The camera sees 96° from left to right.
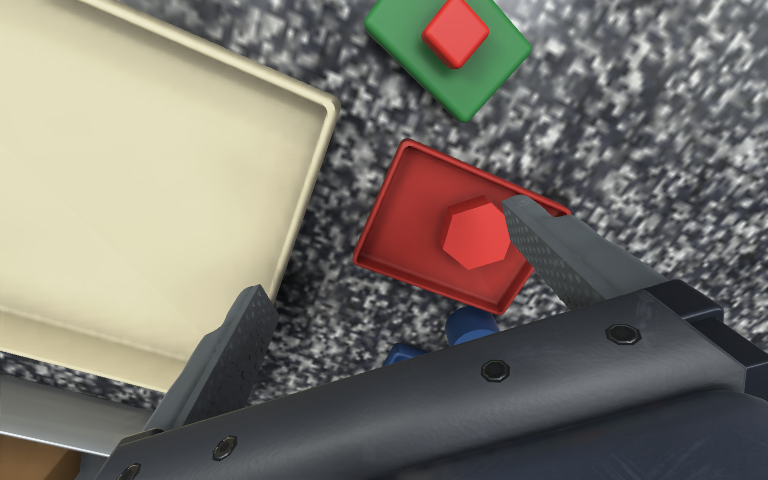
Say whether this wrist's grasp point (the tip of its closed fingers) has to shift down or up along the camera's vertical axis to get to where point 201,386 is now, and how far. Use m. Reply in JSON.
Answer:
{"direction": "down", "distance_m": 0.034}

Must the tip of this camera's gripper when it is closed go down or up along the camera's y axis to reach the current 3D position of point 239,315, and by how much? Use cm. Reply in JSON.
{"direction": "down", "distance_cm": 2.0}

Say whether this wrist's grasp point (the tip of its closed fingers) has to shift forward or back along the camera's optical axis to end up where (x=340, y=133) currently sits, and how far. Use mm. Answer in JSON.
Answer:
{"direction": "forward", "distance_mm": 58}

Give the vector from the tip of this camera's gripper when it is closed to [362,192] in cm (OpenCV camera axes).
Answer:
(-1.4, -4.1, 7.5)

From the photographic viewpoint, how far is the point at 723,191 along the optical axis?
23.4 cm

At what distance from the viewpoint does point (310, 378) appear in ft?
0.988

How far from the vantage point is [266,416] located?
2.63 inches

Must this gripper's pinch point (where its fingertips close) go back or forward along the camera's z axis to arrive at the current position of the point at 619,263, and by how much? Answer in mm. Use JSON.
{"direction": "back", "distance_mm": 68}

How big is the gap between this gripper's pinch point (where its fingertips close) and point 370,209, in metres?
0.086

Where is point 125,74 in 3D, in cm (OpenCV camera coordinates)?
(-14.5, -9.3, 19.6)

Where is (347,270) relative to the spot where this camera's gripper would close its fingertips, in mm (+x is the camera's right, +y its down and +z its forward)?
(-26, 12, 100)

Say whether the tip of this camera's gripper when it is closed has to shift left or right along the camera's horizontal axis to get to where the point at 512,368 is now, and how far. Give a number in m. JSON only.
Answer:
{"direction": "right", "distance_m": 0.021}

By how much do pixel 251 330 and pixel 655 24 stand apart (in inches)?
10.22

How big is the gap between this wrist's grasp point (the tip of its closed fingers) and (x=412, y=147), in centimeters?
8.3

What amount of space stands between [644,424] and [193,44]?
0.205 metres

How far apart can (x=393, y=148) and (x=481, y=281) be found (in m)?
0.117

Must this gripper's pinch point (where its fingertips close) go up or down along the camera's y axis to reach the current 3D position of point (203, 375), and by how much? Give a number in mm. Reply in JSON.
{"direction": "down", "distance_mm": 33}

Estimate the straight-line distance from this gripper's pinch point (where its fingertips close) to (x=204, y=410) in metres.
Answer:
0.085

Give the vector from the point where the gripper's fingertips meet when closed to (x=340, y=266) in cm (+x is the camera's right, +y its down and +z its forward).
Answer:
(-3.1, 0.9, 9.8)

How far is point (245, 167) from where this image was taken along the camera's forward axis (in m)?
0.219
